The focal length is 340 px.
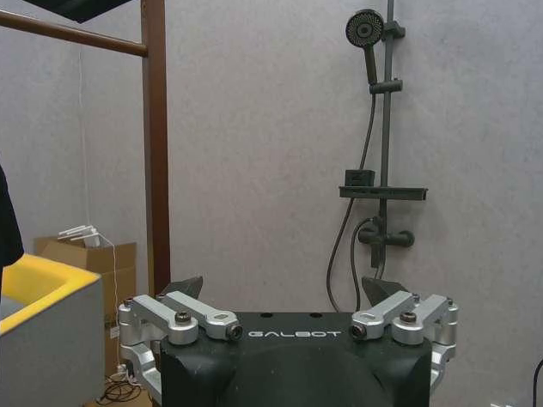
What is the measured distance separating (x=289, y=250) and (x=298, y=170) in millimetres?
346

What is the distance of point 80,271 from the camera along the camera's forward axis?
58.37 inches

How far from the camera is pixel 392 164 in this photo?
1216 millimetres

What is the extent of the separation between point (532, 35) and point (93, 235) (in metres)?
2.347

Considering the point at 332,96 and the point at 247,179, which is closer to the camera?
the point at 332,96

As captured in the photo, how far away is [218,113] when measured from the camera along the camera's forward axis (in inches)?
64.32

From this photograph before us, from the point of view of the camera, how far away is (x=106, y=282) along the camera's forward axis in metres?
1.879

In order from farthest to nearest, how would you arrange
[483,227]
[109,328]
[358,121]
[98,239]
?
[98,239]
[109,328]
[358,121]
[483,227]

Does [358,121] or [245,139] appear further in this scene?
[245,139]

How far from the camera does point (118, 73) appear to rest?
2043mm

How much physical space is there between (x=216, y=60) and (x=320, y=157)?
0.735 metres

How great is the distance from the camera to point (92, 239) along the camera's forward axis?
7.030 feet

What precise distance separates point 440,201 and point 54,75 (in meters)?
2.330

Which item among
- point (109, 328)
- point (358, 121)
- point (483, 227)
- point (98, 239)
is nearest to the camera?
point (483, 227)

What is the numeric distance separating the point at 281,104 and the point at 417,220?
2.379ft

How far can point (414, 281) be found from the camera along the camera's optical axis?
119.1cm

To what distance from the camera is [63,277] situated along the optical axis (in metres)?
1.450

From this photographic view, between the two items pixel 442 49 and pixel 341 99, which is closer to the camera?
pixel 442 49

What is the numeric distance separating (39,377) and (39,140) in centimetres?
144.8

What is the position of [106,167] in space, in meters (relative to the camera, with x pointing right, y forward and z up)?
(-1.073, 2.156, 0.232)

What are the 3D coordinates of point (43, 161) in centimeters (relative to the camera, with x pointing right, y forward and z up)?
(-143.5, 207.6, 26.3)

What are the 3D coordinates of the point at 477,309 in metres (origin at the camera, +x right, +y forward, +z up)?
(0.670, 1.093, -0.346)

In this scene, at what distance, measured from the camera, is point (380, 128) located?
1233 mm
